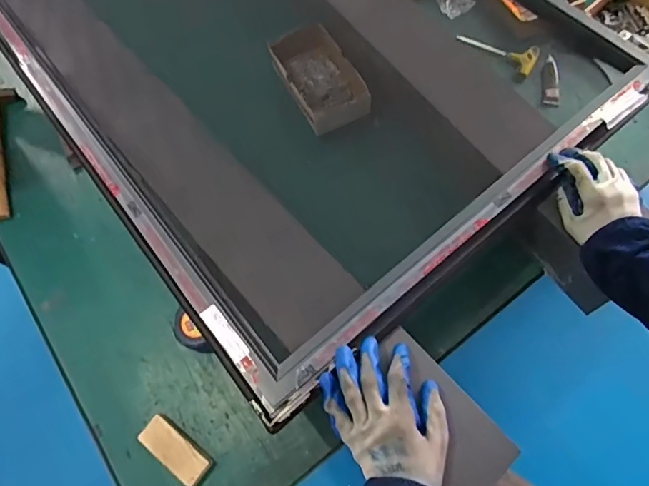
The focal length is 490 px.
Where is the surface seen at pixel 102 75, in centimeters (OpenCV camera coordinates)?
(-40.1, -30.7, 90.1)

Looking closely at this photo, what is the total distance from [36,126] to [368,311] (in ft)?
2.311

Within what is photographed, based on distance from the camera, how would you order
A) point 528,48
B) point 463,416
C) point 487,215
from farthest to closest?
1. point 528,48
2. point 487,215
3. point 463,416

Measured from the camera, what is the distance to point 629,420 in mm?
688

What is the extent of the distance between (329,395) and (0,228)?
0.610 m

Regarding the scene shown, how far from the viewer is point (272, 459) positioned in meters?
0.631

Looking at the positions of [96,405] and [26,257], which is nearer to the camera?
[96,405]

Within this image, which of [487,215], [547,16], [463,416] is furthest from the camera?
[547,16]

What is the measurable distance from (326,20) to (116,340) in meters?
0.596

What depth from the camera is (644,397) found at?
0.657 meters

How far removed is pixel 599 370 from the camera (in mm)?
694

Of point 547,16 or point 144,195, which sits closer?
point 144,195

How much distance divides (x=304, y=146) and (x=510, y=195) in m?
0.355

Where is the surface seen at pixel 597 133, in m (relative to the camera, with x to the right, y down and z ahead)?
(0.362, -0.145, 0.612)

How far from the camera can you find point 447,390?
20.80 inches

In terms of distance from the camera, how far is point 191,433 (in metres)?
0.655

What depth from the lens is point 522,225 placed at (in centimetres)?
66.5

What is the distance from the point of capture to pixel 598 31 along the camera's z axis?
0.673 metres

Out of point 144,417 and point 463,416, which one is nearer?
point 463,416

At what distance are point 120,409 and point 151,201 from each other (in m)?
0.279

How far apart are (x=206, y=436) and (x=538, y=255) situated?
0.508 meters

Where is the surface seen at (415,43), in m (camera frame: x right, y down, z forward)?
(0.140, -0.307, 0.721)

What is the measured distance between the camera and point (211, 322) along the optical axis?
55.5 centimetres
